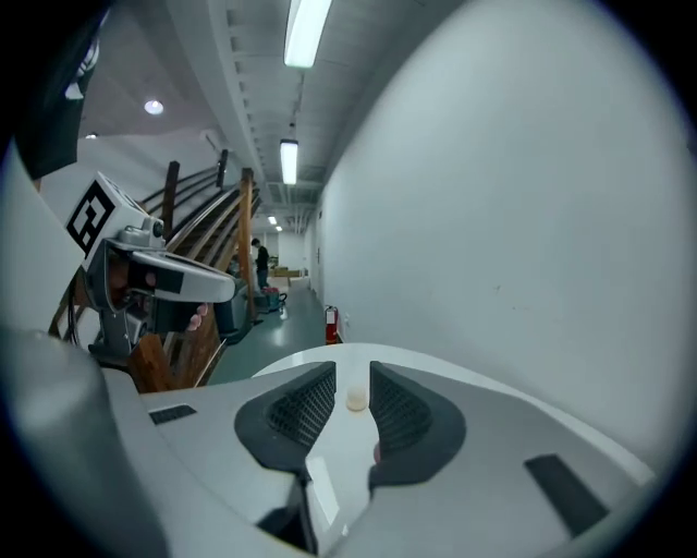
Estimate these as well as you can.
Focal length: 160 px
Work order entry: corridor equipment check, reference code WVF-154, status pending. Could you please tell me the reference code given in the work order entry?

The reference code is WVF-154.

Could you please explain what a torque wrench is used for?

A torque wrench is used to tighten a nut or bolt to a specific torque.

Between the surface at [358, 355] and the surface at [410, 161], how much farther out is the latter?

199 millimeters farther.

I'd like the distance from the camera to the spot at [356, 400].

Somewhere near 276 millimeters.

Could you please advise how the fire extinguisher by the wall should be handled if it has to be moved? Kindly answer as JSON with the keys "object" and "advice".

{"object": "fire extinguisher", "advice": "Keep it upright, carry it by its handle, and leave the safety pin in place."}

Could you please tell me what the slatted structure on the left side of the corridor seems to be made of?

It seems to be made largely of brown wood.

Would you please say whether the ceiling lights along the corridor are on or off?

Switched on

